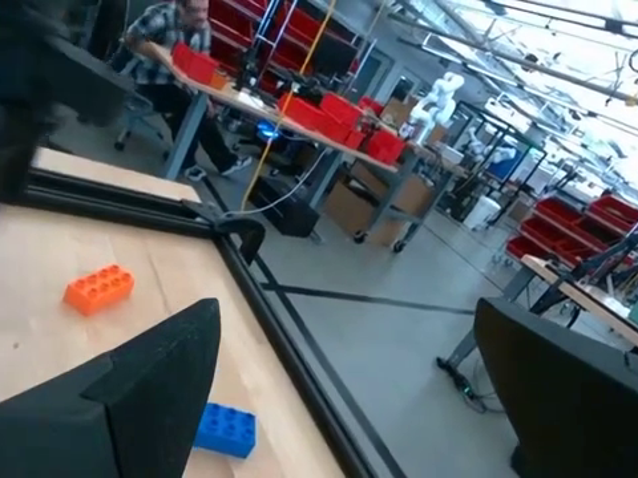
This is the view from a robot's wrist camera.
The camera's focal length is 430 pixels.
### From where this photo was taken, how far away is the surface at (542, 49)?
1: 1.31 m
2: 4.80 m
3: 2.50 m
2

### Any idea how far the surface at (542, 49) is from the surface at (245, 181)?
1: 3.71 m
2: 2.30 m
1

### The surface at (265, 214) is how far from the camera?
1: 3.16 m
2: 1.91 m
3: 5.24 m
1

